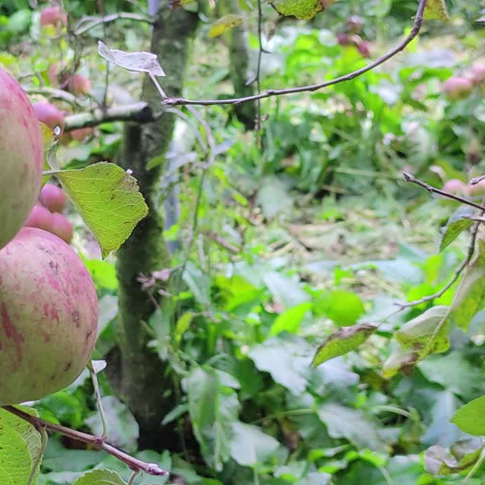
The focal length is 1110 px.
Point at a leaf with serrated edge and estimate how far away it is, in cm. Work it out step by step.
Position in the image: (106, 202)
Endpoints: (81, 168), (130, 235)
Apparent size = √((130 − 81)² + (235 − 168)²) = 83 px
Actual size ≈ 3.3 cm
Depth = focal length × actual size ÷ apparent size = 1110 × 3.3 ÷ 83 = 44.1 cm
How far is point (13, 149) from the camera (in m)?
0.358
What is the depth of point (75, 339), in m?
0.408
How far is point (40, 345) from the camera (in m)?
0.400
